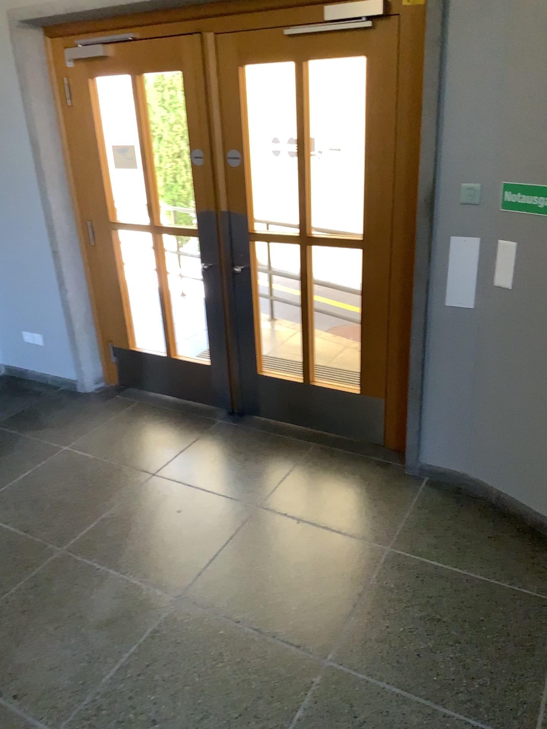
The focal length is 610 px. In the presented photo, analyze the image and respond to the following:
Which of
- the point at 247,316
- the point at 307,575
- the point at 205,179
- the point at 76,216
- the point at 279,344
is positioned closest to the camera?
the point at 307,575

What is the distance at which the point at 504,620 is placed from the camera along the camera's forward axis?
2.37 metres

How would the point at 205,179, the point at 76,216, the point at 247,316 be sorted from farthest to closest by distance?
1. the point at 76,216
2. the point at 247,316
3. the point at 205,179

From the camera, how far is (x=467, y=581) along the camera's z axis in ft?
8.44

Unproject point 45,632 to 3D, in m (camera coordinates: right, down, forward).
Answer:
(-0.91, 1.11, 2.44)

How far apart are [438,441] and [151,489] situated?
1.57 metres

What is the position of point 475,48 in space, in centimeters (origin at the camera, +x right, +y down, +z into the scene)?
(82, -124, 245)

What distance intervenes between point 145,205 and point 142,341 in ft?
3.25

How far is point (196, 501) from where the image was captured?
318 centimetres

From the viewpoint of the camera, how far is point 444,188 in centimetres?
272

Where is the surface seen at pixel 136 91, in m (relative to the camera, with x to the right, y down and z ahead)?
(-0.79, -1.54, 3.53)

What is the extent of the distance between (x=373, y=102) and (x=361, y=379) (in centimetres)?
148

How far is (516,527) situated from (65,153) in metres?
3.38

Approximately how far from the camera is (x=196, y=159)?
3.49 metres

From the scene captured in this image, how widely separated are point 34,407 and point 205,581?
2.24 metres

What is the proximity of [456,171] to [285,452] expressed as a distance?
181cm

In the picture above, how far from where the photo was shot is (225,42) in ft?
10.4

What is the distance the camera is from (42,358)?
463 cm

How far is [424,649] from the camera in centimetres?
227

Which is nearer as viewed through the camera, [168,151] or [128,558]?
[128,558]

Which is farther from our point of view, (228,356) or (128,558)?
(228,356)

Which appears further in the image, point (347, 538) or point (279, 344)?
point (279, 344)

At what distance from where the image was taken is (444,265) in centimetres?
284
